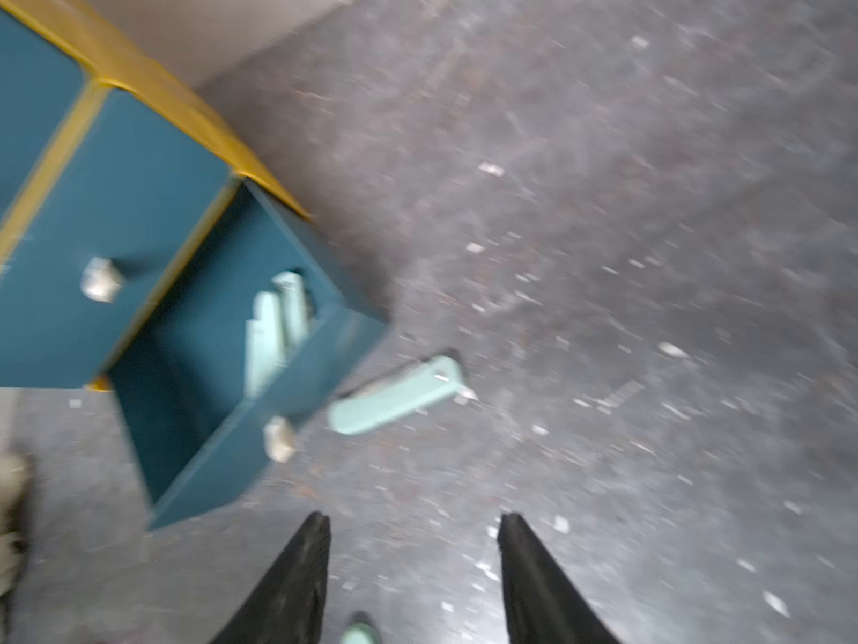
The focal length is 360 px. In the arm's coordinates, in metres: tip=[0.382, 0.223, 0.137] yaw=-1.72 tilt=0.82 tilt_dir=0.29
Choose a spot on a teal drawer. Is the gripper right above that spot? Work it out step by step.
Teal drawer: pixel (139, 184)
Where the gripper would land: (510, 473)
Offset right in the image ≈ -0.171 m
Offset up in the image ≈ 0.143 m
Image right, in the arm's axes = (cos(yaw), sin(yaw)) = (cos(-1.72), sin(-1.72)) = (-0.149, -0.989)
Image up, in the arm's axes = (-sin(yaw), cos(yaw)) = (0.989, -0.149)
Move = offset right * image right + offset up * image up = -0.171 * (-0.149, -0.989) + 0.143 * (0.989, -0.149) = (0.167, 0.148) m
New position = tip + move = (0.382, 0.223) + (0.167, 0.148) = (0.549, 0.371) m
Length of the move = sqrt(0.167^2 + 0.148^2) = 0.223 m
Lined up (within 0.02 m)? 0.223 >= 0.02, so no
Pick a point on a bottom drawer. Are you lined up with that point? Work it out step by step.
Bottom drawer: pixel (196, 425)
Where the gripper would land: (510, 473)
Offset right in the image ≈ -0.253 m
Offset up in the image ≈ 0.023 m
Image right, in the arm's axes = (cos(yaw), sin(yaw)) = (cos(-1.72), sin(-1.72)) = (-0.149, -0.989)
Image up, in the arm's axes = (-sin(yaw), cos(yaw)) = (0.989, -0.149)
Move = offset right * image right + offset up * image up = -0.253 * (-0.149, -0.989) + 0.023 * (0.989, -0.149) = (0.060, 0.247) m
New position = tip + move = (0.382, 0.223) + (0.060, 0.247) = (0.442, 0.470) m
Length of the move = sqrt(0.060^2 + 0.247^2) = 0.254 m
Lined up (within 0.02 m)? 0.254 >= 0.02, so no
